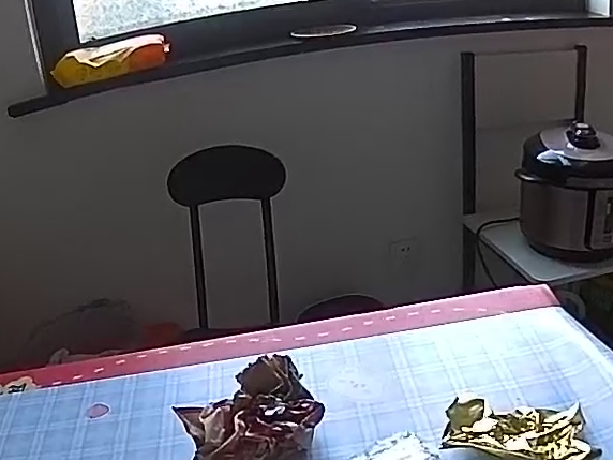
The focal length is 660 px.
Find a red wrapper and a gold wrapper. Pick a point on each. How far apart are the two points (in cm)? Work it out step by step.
Red wrapper: at (268, 423), depth ≈ 58.5 cm
Gold wrapper: at (529, 438), depth ≈ 56.5 cm
Gap across the image ≈ 23.2 cm
Depth gap = 58.5 - 56.5 = 2.0 cm
Distance = √(gap across the image² + depth gap²) = √(23.2² + 2.0²) = 23.3 cm
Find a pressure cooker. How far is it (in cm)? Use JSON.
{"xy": [578, 176], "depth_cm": 132.7}
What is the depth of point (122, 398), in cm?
70.1
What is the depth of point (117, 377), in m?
0.73
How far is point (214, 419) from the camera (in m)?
0.58
